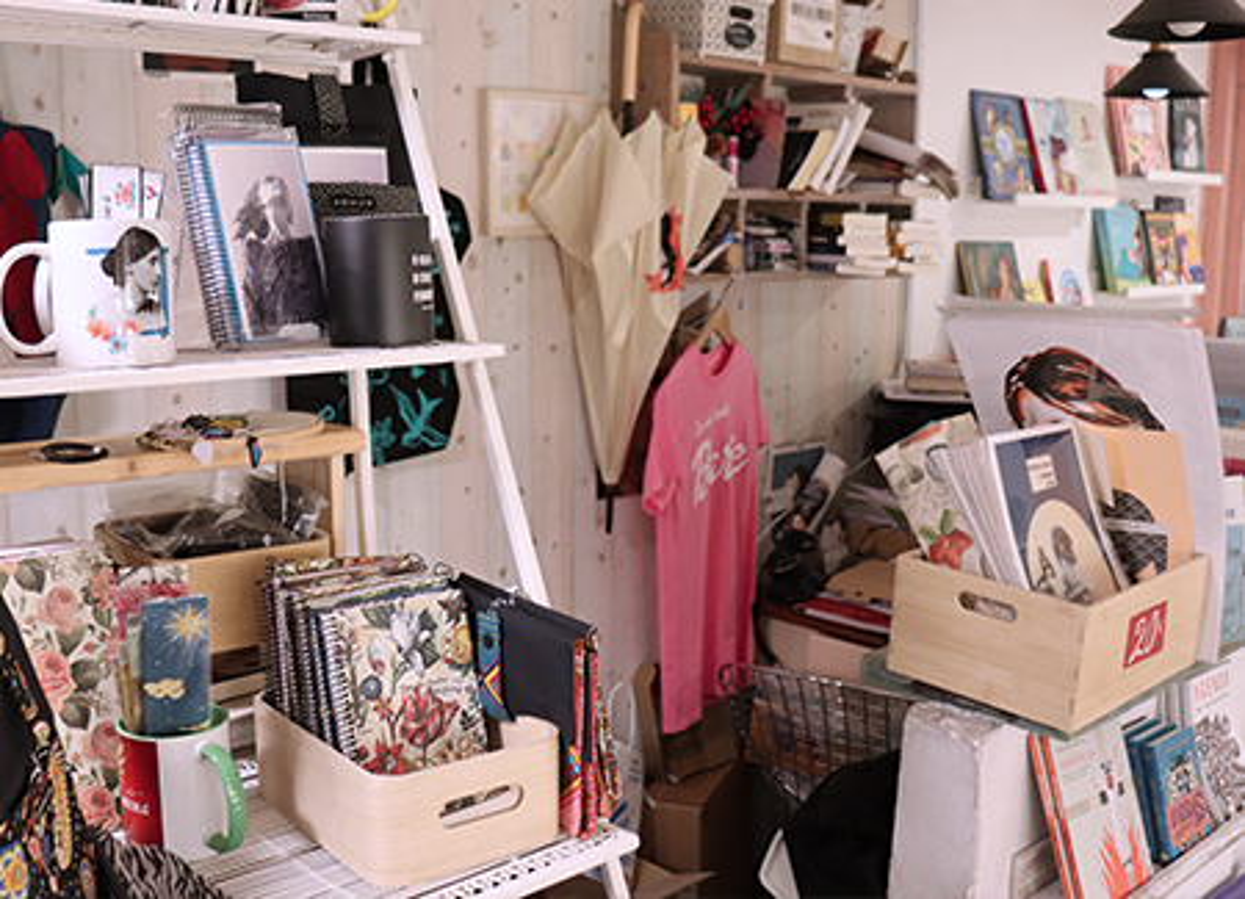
What distance separates the beige umbrella at pixel column 623, row 255 from the wooden crate at pixel column 1044, row 640? Answer in a sentence.
My estimate is 3.6 ft.
Length of the wooden crate at pixel column 1044, row 640 (longest side)? Tell me briefly.
Around 1.2 ft long.
